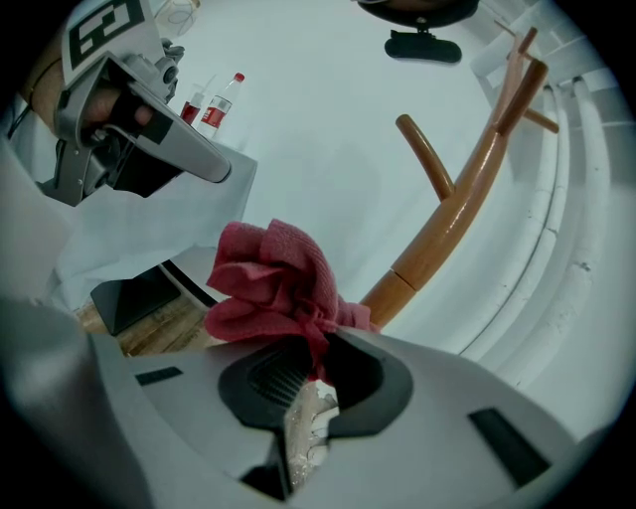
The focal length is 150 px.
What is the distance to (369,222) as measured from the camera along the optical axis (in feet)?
1.63

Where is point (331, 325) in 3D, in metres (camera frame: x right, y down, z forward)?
(0.009, 0.049, 0.094)

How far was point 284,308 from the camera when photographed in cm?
9.6

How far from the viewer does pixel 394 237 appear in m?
0.50

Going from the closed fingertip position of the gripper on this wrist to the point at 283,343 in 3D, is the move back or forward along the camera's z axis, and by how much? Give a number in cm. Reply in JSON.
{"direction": "back", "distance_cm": 2.6}

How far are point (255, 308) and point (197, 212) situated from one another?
43.9 centimetres

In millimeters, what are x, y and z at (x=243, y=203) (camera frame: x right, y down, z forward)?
(-286, -187, 530)

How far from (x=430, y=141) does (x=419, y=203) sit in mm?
249

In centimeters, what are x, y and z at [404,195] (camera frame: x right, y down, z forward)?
(30.3, -19.7, 46.3)

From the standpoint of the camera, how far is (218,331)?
87mm

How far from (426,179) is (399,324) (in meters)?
0.61

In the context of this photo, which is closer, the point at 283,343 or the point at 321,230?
the point at 283,343

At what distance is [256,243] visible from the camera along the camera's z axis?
0.322ft

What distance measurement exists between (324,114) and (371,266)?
0.57 meters

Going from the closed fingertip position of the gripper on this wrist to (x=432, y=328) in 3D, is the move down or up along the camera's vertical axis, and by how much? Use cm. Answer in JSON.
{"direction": "down", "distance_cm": 32.3}

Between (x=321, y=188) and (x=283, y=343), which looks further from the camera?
(x=321, y=188)

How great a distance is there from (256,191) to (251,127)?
0.801ft

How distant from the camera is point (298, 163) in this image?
0.46 meters

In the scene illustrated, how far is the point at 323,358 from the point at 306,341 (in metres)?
0.02

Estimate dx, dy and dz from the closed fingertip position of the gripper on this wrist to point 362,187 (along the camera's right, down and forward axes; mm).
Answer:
(155, -268, 362)

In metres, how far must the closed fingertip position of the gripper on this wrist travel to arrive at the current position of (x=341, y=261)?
0.45

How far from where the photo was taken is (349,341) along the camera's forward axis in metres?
0.08

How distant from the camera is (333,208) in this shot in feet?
1.62

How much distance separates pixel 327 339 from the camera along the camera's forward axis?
9.3 centimetres
